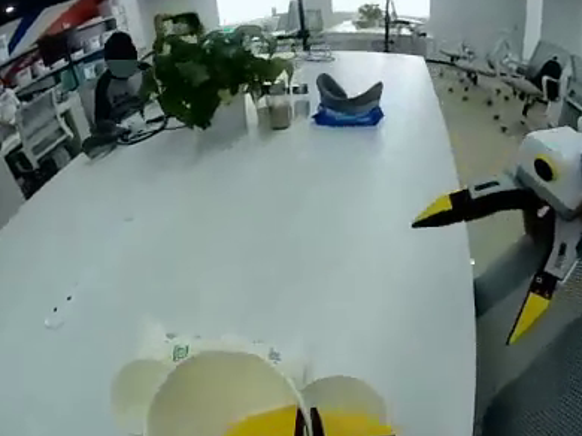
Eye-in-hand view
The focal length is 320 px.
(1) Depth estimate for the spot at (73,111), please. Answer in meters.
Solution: 2.360 meters.
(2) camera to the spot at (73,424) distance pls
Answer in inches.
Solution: 10.2 inches.
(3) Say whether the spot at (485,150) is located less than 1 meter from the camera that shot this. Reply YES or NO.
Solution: NO.
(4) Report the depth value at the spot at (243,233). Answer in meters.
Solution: 0.496 meters.
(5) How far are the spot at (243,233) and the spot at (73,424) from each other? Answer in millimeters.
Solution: 383 millimeters.
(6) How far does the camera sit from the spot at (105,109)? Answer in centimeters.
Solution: 151.8 centimeters.
